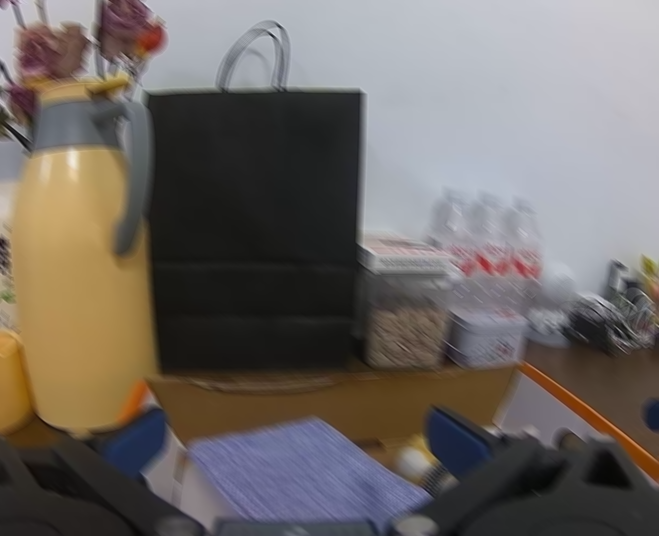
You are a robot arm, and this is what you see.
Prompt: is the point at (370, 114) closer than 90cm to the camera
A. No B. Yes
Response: B

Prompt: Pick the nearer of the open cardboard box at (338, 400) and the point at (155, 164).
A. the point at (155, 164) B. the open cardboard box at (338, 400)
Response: B

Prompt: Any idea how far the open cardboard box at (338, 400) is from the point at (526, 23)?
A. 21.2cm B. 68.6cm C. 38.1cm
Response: B

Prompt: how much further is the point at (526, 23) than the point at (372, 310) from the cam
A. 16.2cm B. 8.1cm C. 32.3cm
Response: B

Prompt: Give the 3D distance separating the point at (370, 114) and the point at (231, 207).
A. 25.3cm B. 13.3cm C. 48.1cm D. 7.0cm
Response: A

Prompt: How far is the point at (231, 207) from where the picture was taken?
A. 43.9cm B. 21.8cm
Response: A

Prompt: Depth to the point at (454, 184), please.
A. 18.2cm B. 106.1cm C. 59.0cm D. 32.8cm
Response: C

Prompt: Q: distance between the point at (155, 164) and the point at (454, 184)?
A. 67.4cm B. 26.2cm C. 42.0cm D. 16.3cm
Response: C

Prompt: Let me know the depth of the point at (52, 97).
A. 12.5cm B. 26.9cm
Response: B

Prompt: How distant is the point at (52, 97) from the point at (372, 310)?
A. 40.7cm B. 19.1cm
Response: A

